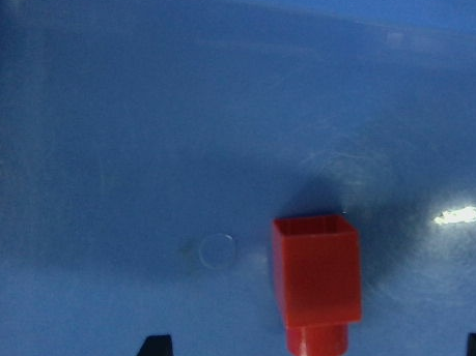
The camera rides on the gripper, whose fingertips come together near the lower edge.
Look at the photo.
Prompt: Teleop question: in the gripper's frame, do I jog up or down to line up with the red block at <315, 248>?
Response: up

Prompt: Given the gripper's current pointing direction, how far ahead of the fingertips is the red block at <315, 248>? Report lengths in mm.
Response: 29

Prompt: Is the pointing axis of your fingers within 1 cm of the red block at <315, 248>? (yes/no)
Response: No

